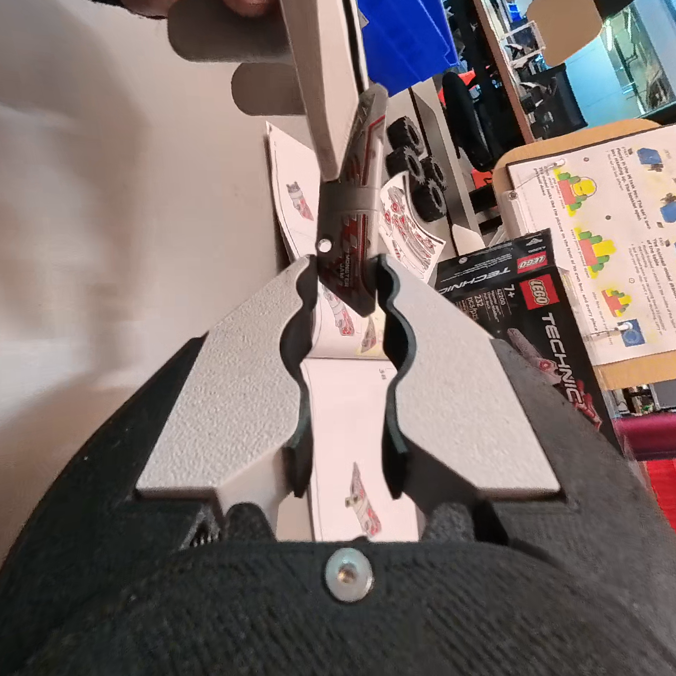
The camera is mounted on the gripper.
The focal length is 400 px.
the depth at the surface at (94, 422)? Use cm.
17.2cm
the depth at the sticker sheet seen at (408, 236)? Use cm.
47.1cm
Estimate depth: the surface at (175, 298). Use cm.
21.2cm
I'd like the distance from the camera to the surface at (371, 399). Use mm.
324mm
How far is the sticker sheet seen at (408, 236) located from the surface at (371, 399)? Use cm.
23.4cm
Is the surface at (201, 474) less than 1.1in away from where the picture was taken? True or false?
False
